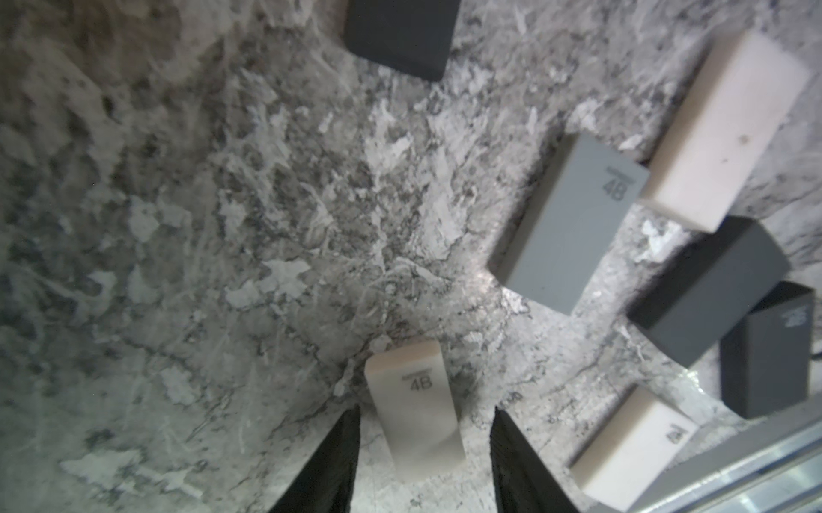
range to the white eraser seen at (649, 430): 4.1 inches.
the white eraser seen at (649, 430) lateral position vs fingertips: Right 3.3 inches.
